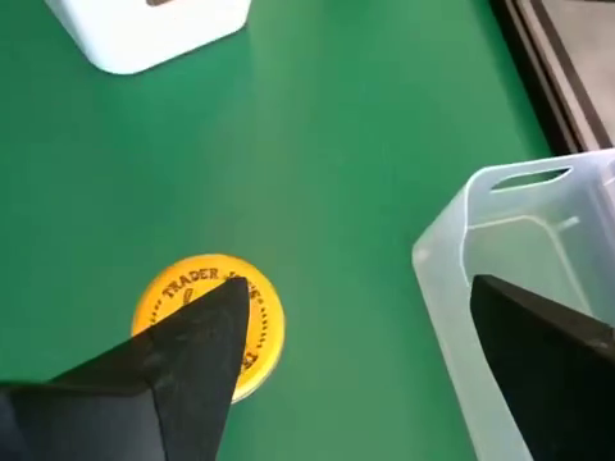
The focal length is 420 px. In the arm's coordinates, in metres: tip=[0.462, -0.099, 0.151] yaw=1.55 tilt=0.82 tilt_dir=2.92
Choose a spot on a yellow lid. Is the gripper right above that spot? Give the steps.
Yellow lid: at (263, 323)
Where the gripper would land: (280, 365)
Offset right in the image ≈ -0.022 m
Offset up in the image ≈ 0.001 m
Image right, in the arm's axes = (cos(yaw), sin(yaw)) = (cos(1.55), sin(1.55)) = (0.021, 1.000)
Image up, in the arm's axes = (-sin(yaw), cos(yaw)) = (-1.000, 0.021)
Move = offset right × image right + offset up × image up = -0.022 × (0.021, 1.000) + 0.001 × (-1.000, 0.021) = (-0.001, -0.022) m
New position = tip + move = (0.462, -0.099) + (-0.001, -0.022) = (0.461, -0.121) m
Length of the move = √((-0.001)² + (-0.022)²) = 0.022 m
Lined up (within 0.02 m)? 0.022 ≥ 0.02, so no
